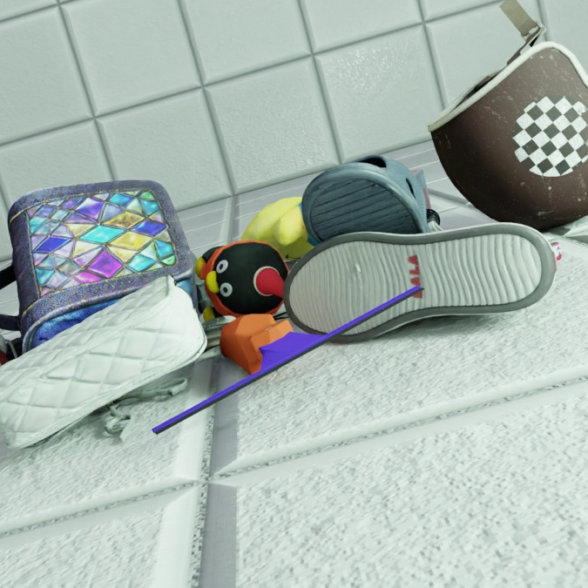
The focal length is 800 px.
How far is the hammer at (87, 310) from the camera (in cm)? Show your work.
Edge pixels: (10, 341), (198, 288)
Real size across the view: about 23.3 cm
Size in the image = sqrt((198 - 10)^2 + (341 - 288)^2) = 195 px
Depth = focal length * real size / size in the image = 800 * 23.3 / 195 = 95.6 cm
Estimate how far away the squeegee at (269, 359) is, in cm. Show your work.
Edge pixels: (151, 429), (418, 285)
Real size across the view: about 27.0 cm
Size in the image = sqrt((418 - 151)^2 + (429 - 285)^2) = 303 px
Depth = focal length * real size / size in the image = 800 * 27.0 / 303 = 71.3 cm
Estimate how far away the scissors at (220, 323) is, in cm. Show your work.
Edge pixels: (206, 339), (285, 311)
Real size across the view: about 8.5 cm
Size in the image = sqrt((285 - 206)^2 + (339 - 311)^2) = 84 px
Depth = focal length * real size / size in the image = 800 * 8.5 / 84 = 81.0 cm
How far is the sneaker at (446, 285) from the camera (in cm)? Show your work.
Edge pixels: (283, 301), (550, 248)
Real size across the view: about 25.2 cm
Size in the image = sqrt((550 - 283)^2 + (301 - 248)^2) = 272 px
Depth = focal length * real size / size in the image = 800 * 25.2 / 272 = 74.1 cm
